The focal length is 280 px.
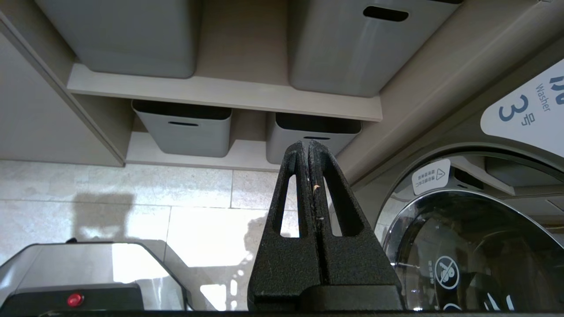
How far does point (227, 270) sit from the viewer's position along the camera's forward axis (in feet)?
3.093

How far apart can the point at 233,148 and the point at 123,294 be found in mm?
572

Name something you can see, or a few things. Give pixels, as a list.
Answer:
- washer door (475, 246)

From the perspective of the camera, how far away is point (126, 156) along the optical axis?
976mm

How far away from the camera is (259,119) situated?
112.7 cm

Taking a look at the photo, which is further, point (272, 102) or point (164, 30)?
point (272, 102)

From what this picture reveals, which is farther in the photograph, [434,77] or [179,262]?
[179,262]

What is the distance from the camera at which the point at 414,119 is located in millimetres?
622

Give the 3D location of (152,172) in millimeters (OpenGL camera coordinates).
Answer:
(-458, -48, -1013)

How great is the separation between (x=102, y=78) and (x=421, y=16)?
646 millimetres

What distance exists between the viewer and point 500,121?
413 millimetres

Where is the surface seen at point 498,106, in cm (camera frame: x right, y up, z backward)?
(32.0, 7.8, -42.4)

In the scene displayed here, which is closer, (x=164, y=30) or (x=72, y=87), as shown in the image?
(x=164, y=30)

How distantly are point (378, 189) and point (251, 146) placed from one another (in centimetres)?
50.4

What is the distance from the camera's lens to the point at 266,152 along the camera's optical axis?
3.432 ft

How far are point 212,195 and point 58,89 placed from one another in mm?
557

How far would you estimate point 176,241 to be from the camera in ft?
3.097

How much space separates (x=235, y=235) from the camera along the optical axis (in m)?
0.989
